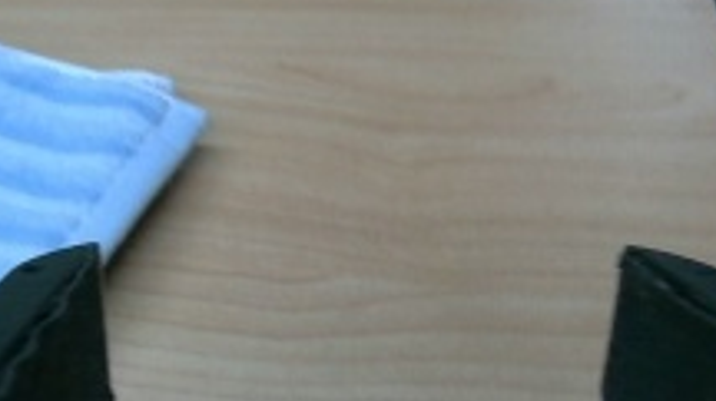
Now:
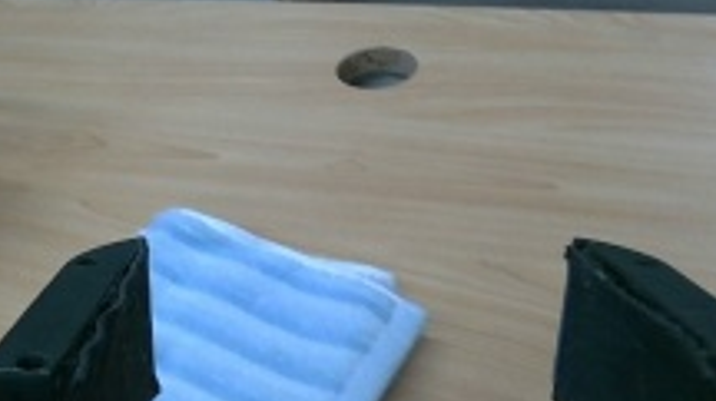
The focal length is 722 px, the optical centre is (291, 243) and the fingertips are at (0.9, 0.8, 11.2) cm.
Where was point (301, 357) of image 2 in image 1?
[54, 171]
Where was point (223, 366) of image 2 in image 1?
out of view
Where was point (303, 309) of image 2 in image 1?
[58, 120]
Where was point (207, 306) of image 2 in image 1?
out of view
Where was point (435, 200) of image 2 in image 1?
[229, 7]
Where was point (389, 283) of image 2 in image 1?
[165, 86]
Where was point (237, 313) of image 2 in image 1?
out of view
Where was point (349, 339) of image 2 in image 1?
[111, 144]
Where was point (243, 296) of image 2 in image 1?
out of view
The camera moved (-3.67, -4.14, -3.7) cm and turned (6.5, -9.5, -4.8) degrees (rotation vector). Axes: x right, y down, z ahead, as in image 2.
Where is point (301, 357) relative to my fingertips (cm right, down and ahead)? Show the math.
In image 1: (54, 171)
Lens distortion: small
Corrected for the turn = (54, 171) rotated by (-6.5, 9.5, 4.8) degrees = (185, 241)
Shift in x = 185 − 301 = -116 px
Pixels from centre = 185 − 291 = -106 px
Depth = (focal length × move right − pixels from centre × move ahead) / shift = (722 × (-3.67) − (-106) × (-3.7)) / (-116) = (-2649.74 − 392.2) / (-116) = -3041.94 / (-116) = 26.2 cm
Right of the camera = (x − centre x) × depth / focal length = (301 − 291) × 26.2 / 722 = 0.4 cm
Down from the camera = (y − centre y) × depth / focal length = (357 − 243) × 26.2 / 722 = 4.1 cm
Offset = (right, down, depth) − fingertips = (0.4, 4.1, 26.2) − (0.9, 0.8, 11.2) = (-0.5, 3.3, 15.0) cm
Between the fingers? no
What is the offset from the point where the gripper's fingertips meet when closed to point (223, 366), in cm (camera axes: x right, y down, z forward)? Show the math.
In image 1: out of view, so can't triangulate
Estimated depth ≈ 26.1 cm
Right of the camera = (x − centre x) × depth / focal length = (223 − 291) × 26.1 / 722 = -2.5 cm
Down from the camera = (y − centre y) × depth / focal length = (366 − 243) × 26.1 / 722 = 4.4 cm
Offset = (right, down, depth) − fingertips = (-2.5, 4.4, 26.1) − (0.9, 0.8, 11.2) = (-3.4, 3.6, 14.9) cm
Between the fingers? no
